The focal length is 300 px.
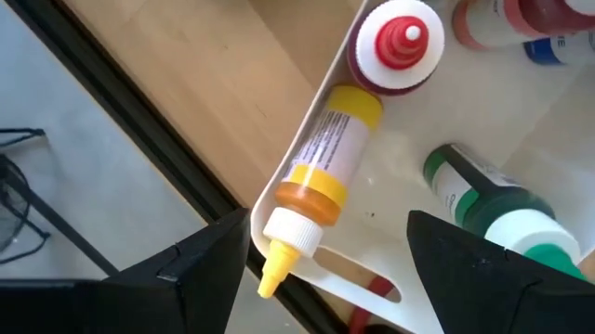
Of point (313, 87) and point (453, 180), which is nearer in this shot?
point (453, 180)

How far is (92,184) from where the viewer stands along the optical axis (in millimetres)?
1204

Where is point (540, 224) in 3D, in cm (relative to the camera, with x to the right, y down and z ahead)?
(8.9, 2.0, 11.1)

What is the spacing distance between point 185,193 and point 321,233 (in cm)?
11.5

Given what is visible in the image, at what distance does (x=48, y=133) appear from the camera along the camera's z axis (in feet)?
3.777

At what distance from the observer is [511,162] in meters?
0.195

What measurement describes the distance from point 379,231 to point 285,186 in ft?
0.354

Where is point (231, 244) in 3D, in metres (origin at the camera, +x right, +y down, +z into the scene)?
(-0.020, 0.021, 0.086)

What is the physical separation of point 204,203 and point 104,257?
1.414 metres

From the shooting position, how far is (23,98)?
111.7cm

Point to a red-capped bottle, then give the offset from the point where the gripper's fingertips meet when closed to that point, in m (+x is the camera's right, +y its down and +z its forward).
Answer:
(399, 44), offset (0.019, -0.056, -0.021)

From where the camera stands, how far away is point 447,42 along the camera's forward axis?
0.577ft

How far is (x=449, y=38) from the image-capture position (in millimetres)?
175

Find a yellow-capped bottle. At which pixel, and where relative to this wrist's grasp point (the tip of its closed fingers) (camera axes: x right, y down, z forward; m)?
(323, 165), offset (0.001, -0.021, 0.034)

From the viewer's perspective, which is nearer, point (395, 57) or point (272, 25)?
point (395, 57)

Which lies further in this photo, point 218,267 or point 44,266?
point 44,266

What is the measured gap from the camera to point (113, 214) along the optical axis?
1.240 meters

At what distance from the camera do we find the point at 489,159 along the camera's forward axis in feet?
0.644

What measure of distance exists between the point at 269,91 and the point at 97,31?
124 millimetres
